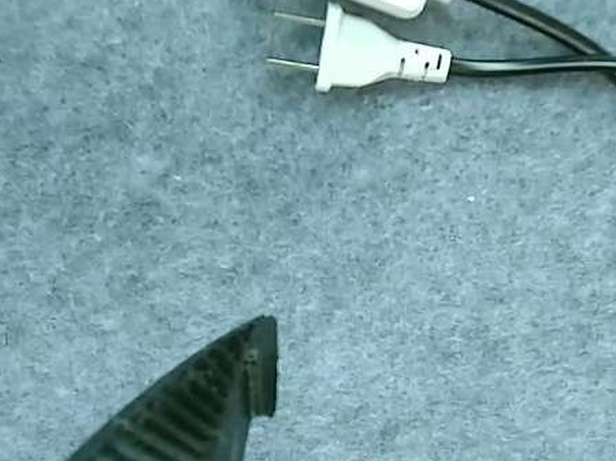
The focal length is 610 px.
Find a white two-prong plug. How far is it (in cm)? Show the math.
Location: (360, 54)
Opposite edges: (344, 86), (371, 22)
Span in pixels = sqrt((371 - 344)**2 + (86 - 22)**2) = 69 px
Real span ~ 1.9 cm
Depth = focal length * real span / span in pixels = 610 * 1.9 / 69 = 16.8 cm
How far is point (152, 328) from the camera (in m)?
0.215
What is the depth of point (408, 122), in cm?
19.1
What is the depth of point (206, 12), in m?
0.181
